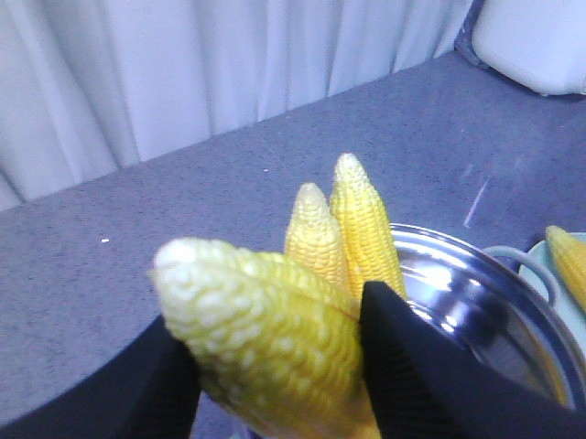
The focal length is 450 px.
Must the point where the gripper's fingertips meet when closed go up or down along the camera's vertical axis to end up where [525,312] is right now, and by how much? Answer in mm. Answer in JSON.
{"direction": "down", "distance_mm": 55}

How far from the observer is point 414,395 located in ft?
0.226

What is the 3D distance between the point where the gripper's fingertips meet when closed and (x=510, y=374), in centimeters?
30.9

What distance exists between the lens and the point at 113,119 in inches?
21.77

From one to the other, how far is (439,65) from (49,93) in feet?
2.031

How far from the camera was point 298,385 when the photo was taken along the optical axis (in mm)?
99

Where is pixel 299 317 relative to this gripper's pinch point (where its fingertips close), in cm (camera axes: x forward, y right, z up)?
(-2.2, 0.3, 0.4)

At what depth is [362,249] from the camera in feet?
1.065

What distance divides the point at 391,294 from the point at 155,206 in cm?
49.2

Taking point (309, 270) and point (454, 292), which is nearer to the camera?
point (309, 270)

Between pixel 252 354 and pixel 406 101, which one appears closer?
pixel 252 354

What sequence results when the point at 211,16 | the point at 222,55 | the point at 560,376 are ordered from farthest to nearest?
the point at 222,55, the point at 211,16, the point at 560,376

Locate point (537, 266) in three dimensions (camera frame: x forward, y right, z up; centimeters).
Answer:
(37.1, 20.7, -5.6)

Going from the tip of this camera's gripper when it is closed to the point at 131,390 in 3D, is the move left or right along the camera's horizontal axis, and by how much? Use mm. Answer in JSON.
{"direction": "left", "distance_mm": 23}

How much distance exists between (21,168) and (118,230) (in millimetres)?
134

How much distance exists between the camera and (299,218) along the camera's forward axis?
0.286 meters

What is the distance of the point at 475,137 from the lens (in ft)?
2.189

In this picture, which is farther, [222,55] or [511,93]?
[511,93]

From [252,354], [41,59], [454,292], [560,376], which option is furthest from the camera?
[41,59]

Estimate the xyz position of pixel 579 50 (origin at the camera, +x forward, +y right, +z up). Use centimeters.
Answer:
(64.7, 42.1, 21.0)

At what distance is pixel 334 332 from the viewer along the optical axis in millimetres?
105

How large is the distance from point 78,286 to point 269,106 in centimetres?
35.4

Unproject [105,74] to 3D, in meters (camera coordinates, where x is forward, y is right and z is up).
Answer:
(0.512, -0.199, 0.139)

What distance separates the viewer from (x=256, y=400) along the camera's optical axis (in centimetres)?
10.0

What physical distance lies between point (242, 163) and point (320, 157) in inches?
4.26

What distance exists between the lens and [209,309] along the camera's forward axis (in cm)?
8.6

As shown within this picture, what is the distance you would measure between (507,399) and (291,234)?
0.746 feet
